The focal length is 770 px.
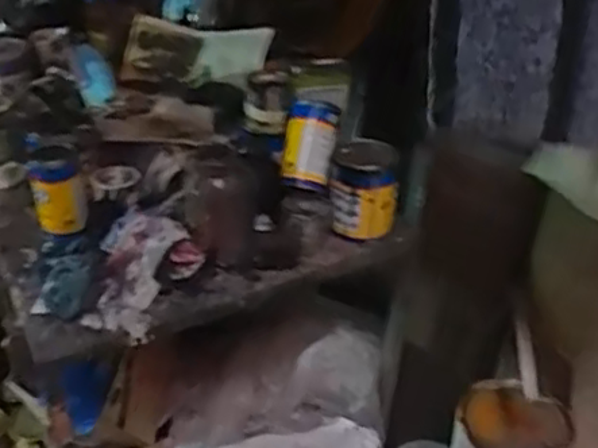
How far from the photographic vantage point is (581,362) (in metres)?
1.127

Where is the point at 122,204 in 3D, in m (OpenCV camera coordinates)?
(-0.269, -0.030, 1.165)

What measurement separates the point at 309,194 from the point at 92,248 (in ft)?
1.082

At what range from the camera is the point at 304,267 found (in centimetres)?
114.3

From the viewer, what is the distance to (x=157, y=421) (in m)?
1.355

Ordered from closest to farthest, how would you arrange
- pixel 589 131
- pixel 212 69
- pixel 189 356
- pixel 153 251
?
pixel 589 131, pixel 153 251, pixel 212 69, pixel 189 356

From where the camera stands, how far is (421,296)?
1298 mm

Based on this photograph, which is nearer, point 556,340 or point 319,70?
point 556,340

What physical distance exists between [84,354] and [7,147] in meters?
0.504

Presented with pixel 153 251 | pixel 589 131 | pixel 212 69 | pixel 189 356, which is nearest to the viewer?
pixel 589 131

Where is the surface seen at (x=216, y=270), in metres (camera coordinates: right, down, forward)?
(-0.121, 0.069, 1.130)

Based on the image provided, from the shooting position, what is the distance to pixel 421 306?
1305mm

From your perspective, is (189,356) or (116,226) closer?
(116,226)

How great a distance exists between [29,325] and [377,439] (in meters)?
0.685

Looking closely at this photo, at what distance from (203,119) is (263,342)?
508 mm

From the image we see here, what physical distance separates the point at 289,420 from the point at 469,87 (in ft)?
4.078

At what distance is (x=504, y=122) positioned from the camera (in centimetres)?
23.4

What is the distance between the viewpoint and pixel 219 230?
1102 millimetres

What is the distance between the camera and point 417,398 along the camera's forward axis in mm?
1361

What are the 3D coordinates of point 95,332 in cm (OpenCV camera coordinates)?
(-27.2, 14.5, 102.6)

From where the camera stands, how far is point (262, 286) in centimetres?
112.7

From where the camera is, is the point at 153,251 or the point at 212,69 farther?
the point at 212,69

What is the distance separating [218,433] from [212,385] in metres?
0.125
